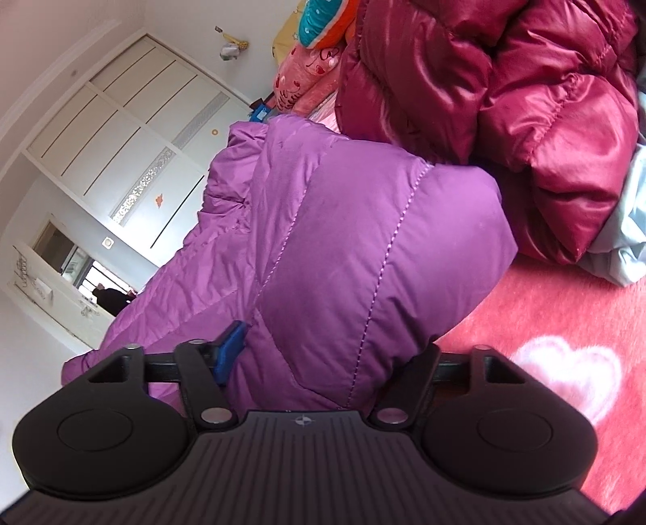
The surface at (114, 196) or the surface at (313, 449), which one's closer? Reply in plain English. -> It looks like the surface at (313, 449) is nearer.
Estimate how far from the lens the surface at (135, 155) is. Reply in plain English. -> 221.3 cm from the camera.
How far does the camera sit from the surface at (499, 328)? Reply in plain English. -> Approximately 12.7 cm.
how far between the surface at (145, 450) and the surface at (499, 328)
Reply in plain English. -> Estimated: 14.9 cm.
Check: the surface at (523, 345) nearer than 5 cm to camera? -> No.
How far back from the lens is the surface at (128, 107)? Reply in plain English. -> The camera is 213.0 cm from the surface at (128, 107).
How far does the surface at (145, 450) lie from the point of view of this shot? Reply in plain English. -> Its depth is about 4.3 cm.
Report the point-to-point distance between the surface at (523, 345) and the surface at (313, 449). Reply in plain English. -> About 11.2 cm, straight-line.
